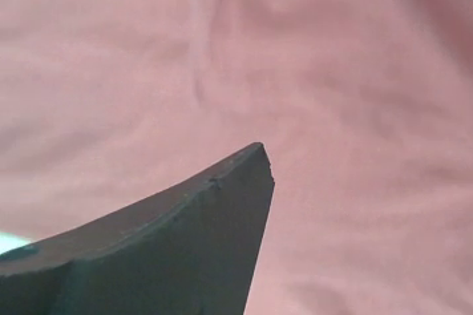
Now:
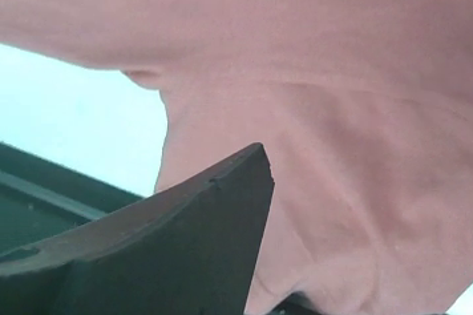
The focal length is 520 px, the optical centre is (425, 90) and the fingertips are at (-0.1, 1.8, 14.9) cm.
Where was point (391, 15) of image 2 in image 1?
[390, 241]
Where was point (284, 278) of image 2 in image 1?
out of view
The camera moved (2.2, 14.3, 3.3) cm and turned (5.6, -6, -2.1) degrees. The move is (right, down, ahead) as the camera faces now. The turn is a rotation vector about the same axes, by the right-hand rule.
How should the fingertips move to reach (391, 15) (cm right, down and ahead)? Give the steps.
In image 1: (390, 241)
Lens distortion: small
Without the rotation = (390, 241) rotated by (-5.6, 6, 2.1) degrees = (438, 297)
Disparity in y = 297 - 15 = 282 px
Pixels from centre = 297 - 90 = 207 px
Depth = (focal length · move down - pixels from centre · move ahead) / disparity = (520 · 14.3 - 207 · 3.3) / 282 = (7436 - 683.1) / 282 = 6752.9 / 282 = 23.9 cm
Right of the camera = (x - centre x) · depth / focal length = (391 - 425) · 23.9 / 520 = -1.6 cm
Down from the camera = (y - centre y) · depth / focal length = (15 - 90) · 23.9 / 520 = -3.4 cm
Offset = (right, down, depth) - fingertips = (-1.6, -3.4, 23.9) - (-0.1, 1.8, 14.9) = (-1.5, -5.2, 9.0) cm
If I closed now, would that point be between the fingertips? no
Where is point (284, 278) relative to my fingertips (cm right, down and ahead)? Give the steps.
In image 1: out of view, so can't triangulate
Depth by eye ≈ 27.8 cm
Right of the camera = (x - centre x) · depth / focal length = (284 - 425) · 27.8 / 520 = -7.5 cm
Down from the camera = (y - centre y) · depth / focal length = (278 - 90) · 27.8 / 520 = 10.1 cm
Offset = (right, down, depth) - fingertips = (-7.5, 10.1, 27.8) - (-0.1, 1.8, 14.9) = (-7.4, 8.3, 12.9) cm
If I closed now, would that point be between the fingertips? no
